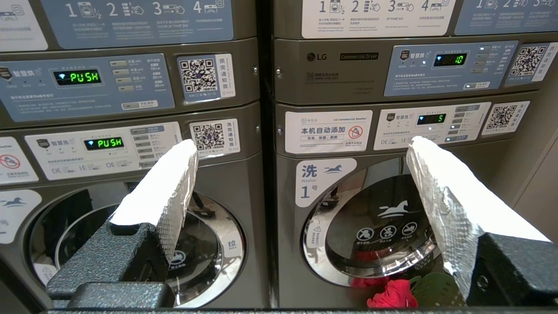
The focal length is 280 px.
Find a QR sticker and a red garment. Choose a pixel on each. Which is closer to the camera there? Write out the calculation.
QR sticker: pixel (196, 69), depth ≈ 53.3 cm
Red garment: pixel (396, 298), depth ≈ 92.0 cm
Comparison: 53.3 < 92.0
Answer: QR sticker
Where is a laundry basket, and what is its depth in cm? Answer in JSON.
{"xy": [434, 290], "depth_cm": 101.7}
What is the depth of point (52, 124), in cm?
52.3
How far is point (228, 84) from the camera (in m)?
0.56
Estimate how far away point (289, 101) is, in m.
0.60
